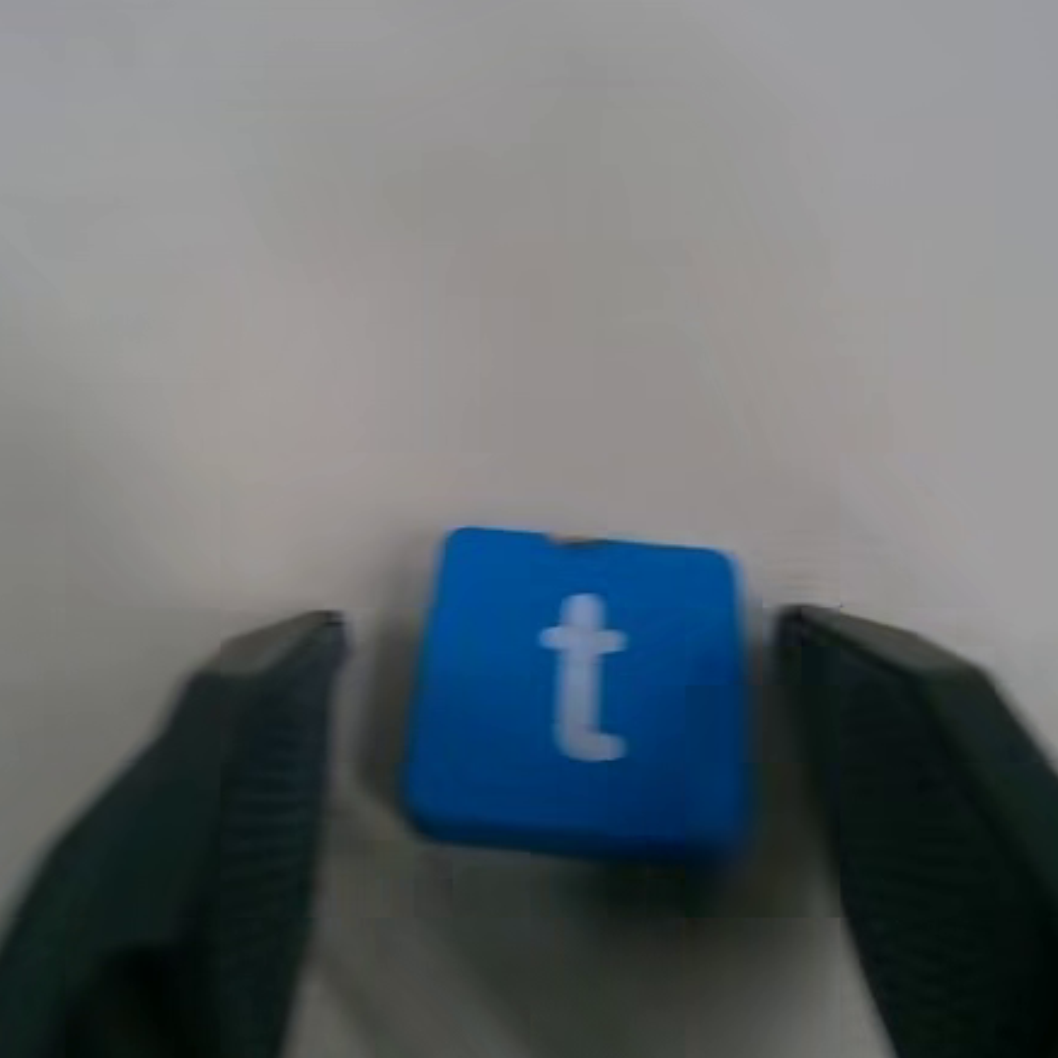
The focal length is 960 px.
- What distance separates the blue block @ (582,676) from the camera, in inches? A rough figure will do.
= 4
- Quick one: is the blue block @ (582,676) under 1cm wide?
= No.
